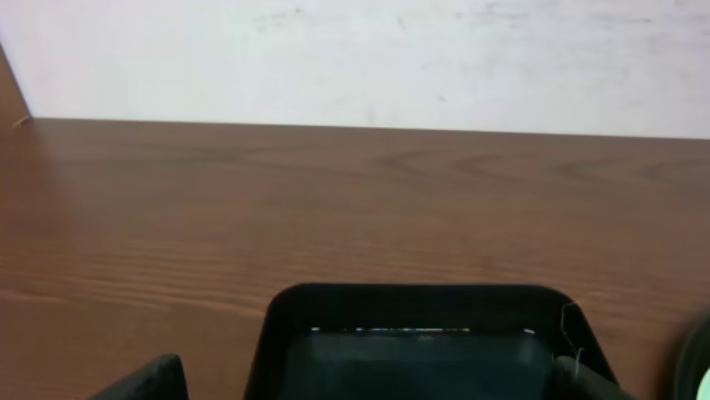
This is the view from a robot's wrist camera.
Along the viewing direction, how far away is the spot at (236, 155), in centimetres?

54.3 cm from the camera.

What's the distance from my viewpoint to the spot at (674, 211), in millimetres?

Approximately 419 mm.

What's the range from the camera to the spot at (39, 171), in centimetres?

It's roughly 53.0 cm from the lens.

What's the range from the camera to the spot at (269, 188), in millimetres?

475 mm or so.

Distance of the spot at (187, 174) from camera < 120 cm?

Yep

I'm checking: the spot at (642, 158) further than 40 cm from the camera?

Yep

